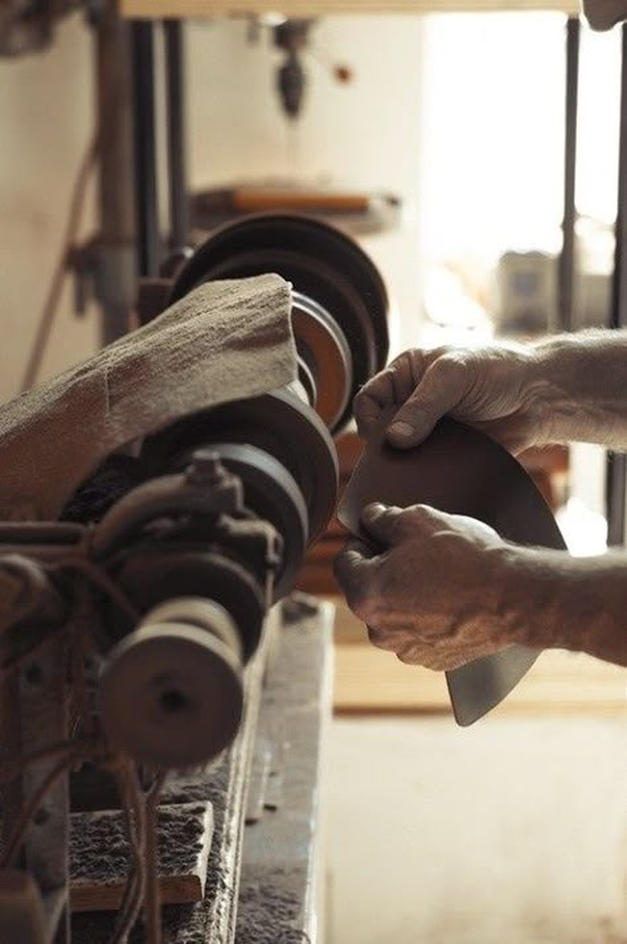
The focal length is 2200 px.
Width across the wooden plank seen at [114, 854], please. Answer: roughly 0.3 feet
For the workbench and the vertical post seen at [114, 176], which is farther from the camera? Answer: the vertical post
